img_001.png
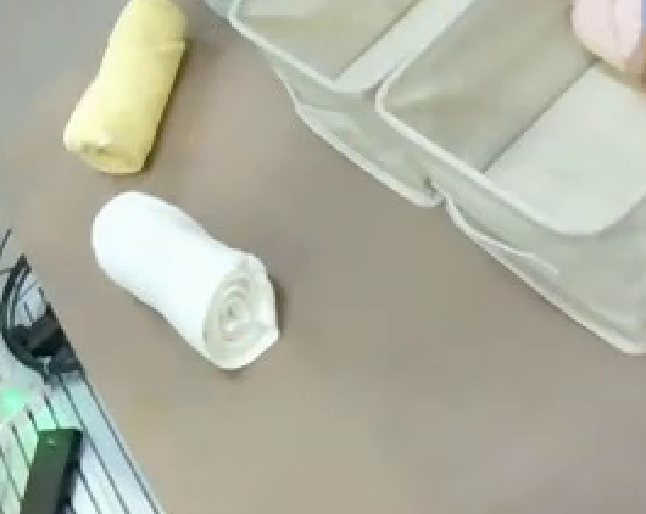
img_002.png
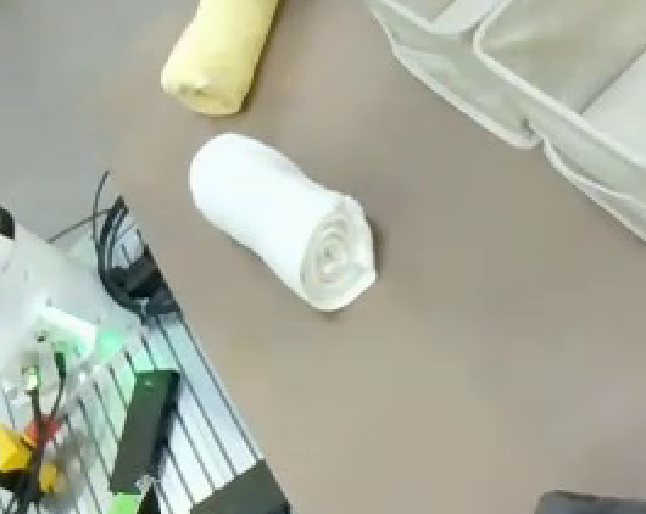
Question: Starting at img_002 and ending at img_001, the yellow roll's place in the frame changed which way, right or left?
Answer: left

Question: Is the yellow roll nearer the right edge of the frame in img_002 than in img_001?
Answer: yes

